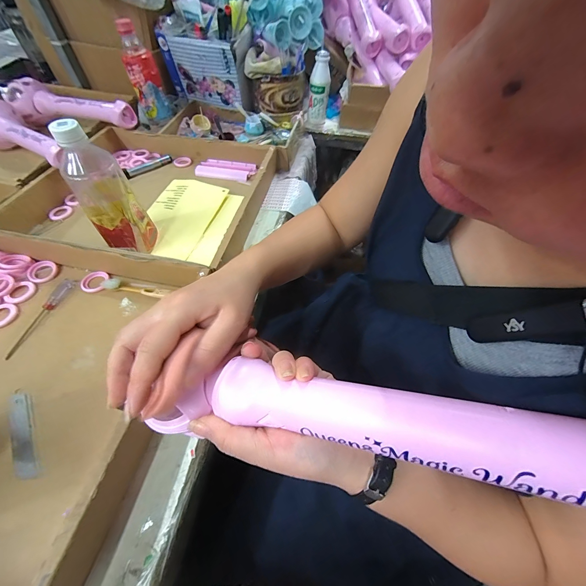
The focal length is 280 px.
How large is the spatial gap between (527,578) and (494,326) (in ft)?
0.617

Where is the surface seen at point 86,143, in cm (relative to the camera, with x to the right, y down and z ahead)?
(-24.5, -17.7, 32.6)

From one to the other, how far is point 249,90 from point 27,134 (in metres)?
0.461

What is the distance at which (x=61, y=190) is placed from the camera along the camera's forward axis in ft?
1.671

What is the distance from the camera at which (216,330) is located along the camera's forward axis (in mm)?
206

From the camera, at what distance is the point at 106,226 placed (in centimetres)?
38.5

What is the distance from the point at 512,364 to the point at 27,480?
1.412 feet

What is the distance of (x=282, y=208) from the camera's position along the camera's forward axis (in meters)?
0.531

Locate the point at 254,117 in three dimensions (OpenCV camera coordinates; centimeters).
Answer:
(-9.6, -43.2, 67.9)

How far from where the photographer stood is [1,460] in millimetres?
275

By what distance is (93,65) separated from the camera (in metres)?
0.670

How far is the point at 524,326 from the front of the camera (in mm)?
160

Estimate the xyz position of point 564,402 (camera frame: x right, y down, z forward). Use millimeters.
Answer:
(136, 55, 137)

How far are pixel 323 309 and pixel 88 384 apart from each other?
0.348 m

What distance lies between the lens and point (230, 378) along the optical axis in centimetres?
19.7

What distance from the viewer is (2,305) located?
1.226 feet

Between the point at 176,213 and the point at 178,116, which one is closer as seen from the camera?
the point at 176,213

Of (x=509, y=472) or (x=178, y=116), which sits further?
(x=178, y=116)

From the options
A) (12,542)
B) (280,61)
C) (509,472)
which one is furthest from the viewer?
(280,61)

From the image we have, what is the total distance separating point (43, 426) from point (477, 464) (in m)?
0.394

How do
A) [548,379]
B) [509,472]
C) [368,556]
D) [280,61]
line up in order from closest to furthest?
[509,472]
[548,379]
[368,556]
[280,61]

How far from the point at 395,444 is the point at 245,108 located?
78.8 cm

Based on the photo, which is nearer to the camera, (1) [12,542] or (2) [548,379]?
(2) [548,379]
